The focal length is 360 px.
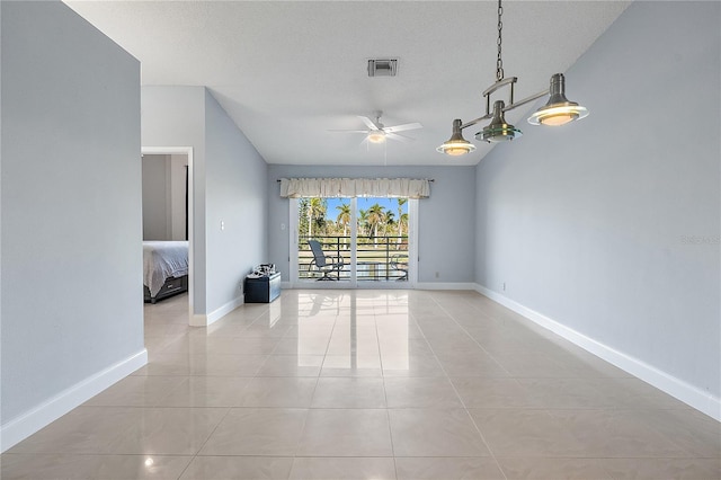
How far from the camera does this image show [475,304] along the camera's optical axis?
208 inches

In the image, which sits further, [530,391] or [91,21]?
[91,21]

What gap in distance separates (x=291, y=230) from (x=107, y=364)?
4413mm

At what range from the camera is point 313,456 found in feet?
5.43

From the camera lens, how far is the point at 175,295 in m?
5.83

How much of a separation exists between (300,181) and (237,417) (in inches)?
198

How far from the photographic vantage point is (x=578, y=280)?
3465 mm

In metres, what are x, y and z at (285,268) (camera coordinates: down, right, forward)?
(0.53, -1.39, 6.68)

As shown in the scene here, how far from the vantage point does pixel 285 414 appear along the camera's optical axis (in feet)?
6.69

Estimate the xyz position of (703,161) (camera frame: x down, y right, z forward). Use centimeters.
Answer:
(-48, 208, 218)

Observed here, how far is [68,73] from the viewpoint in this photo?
2121 millimetres

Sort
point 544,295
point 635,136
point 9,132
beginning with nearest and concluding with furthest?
point 9,132 < point 635,136 < point 544,295

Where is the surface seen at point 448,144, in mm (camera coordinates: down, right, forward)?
(-598, 556, 2258)

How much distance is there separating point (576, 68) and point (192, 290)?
4.55 meters

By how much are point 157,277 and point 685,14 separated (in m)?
5.98

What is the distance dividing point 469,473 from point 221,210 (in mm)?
3828

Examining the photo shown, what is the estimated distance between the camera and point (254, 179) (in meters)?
5.77

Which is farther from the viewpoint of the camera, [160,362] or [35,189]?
[160,362]

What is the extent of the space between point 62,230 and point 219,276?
229cm

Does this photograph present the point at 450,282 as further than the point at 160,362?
Yes

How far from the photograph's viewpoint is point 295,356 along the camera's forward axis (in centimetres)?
298

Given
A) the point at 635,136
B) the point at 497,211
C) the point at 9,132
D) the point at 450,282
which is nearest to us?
the point at 9,132

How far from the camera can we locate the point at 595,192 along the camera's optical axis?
3.21 m
